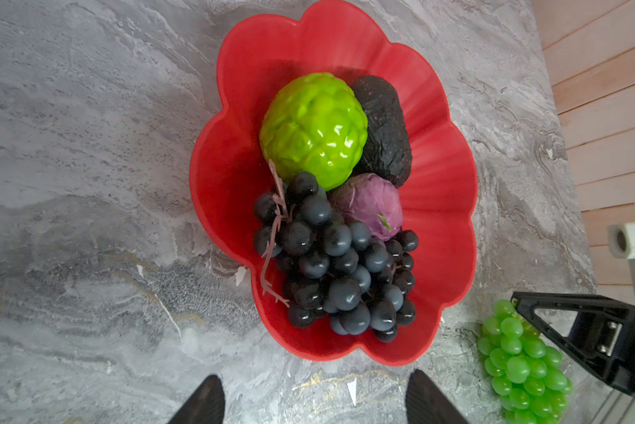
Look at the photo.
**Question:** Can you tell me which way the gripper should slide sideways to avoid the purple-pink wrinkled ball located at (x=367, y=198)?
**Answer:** left

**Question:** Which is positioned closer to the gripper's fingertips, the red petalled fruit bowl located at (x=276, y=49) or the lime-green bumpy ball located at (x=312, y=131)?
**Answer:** lime-green bumpy ball

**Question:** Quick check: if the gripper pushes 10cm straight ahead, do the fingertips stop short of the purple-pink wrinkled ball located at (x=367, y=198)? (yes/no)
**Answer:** Yes

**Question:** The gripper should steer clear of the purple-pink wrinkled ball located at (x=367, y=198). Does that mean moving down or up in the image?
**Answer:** down

